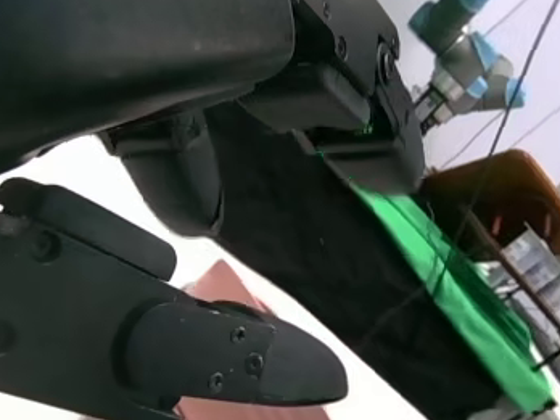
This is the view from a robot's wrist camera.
**Question:** Determine whether pixel <87, 322> is positioned farther from the camera than pixel <512, 348>. Reply YES or NO.
**Answer:** NO

**Question:** what is distance between pixel <16, 374> and pixel <90, 174>
Report lengths in cm.
**Answer:** 45.4 centimetres

**Question:** Order pixel <390, 245> and pixel <131, 98> by distance to the camera: which is closest?
**Answer:** pixel <131, 98>

**Question:** What depth does the camera see pixel <398, 348> at, in cm?
**Answer:** 104.8 centimetres

**Question:** What's the distance between pixel <512, 348> and pixel <87, 322>, in cm?
**Answer:** 108.6 centimetres

**Question:** Can you measure pixel <390, 245> to pixel <131, 98>, in cm?
**Answer:** 94.8 centimetres

